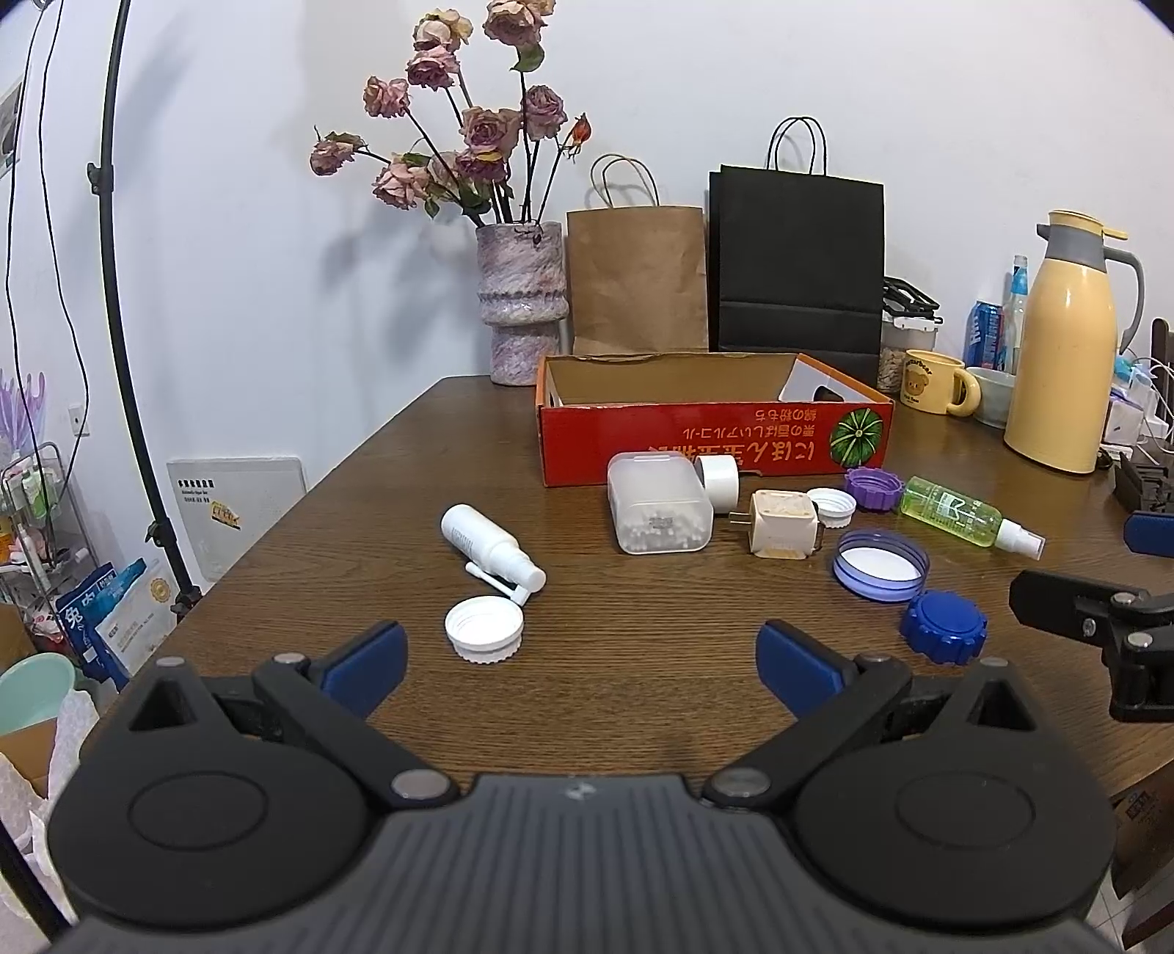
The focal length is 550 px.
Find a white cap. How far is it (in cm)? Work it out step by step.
Position in the image: (483, 627)
Endpoints: (445, 630), (522, 630)
Apparent span = 522 - 445 = 77 px
Real span ≈ 4.0 cm
Depth = focal length * real span / apparent span = 550 * 4.0 / 77 = 28.6 cm
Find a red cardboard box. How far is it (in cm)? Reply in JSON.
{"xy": [789, 415], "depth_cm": 45.1}
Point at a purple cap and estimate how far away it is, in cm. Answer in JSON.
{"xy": [874, 488], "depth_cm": 40.7}
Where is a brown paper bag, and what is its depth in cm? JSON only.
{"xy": [637, 260], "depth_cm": 76.3}
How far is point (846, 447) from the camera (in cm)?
46.8
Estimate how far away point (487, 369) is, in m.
0.914
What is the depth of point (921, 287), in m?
0.783
